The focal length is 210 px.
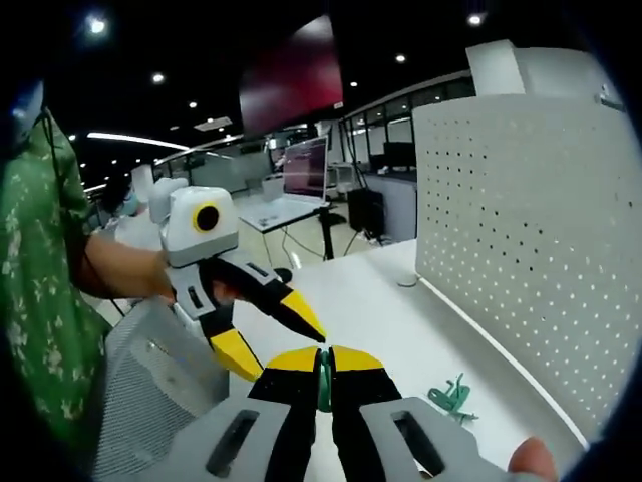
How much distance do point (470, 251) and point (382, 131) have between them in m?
4.953

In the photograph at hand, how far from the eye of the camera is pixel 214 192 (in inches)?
6.24

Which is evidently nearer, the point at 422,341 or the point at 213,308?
the point at 213,308

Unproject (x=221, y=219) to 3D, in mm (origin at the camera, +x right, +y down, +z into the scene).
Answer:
(-92, -26, 172)

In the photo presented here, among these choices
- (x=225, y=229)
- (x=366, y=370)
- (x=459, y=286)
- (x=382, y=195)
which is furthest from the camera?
(x=382, y=195)

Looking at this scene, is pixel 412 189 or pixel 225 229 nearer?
pixel 225 229

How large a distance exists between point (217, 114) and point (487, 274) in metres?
5.500

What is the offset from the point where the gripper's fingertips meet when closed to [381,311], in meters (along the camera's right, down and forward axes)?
(0.098, 0.065, 0.255)

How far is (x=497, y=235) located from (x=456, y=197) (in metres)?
0.097

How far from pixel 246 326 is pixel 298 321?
270mm

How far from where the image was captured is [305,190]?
2.619ft

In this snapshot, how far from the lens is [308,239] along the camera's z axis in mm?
3022

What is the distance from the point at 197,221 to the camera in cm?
15.1

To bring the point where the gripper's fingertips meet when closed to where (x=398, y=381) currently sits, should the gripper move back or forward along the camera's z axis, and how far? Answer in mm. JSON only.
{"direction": "forward", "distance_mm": 115}

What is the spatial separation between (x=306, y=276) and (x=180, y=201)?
0.417m

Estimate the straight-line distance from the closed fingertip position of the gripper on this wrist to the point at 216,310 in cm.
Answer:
9.3

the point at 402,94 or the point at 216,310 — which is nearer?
the point at 216,310

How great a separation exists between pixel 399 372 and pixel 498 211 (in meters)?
0.269

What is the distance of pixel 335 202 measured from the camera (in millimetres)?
4618

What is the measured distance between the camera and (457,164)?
26.9 cm

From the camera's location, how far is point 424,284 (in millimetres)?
435

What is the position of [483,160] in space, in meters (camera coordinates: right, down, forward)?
(0.224, -0.125, 0.218)

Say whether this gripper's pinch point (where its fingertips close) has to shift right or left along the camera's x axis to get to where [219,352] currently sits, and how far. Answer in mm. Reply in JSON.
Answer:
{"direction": "left", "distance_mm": 84}

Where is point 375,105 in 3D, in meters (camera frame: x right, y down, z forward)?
(1.235, -3.453, 4.183)

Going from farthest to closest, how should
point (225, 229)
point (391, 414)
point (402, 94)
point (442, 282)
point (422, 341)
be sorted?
point (402, 94)
point (442, 282)
point (422, 341)
point (225, 229)
point (391, 414)

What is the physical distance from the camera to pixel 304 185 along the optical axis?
0.804m

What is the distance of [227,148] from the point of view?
4.586 m
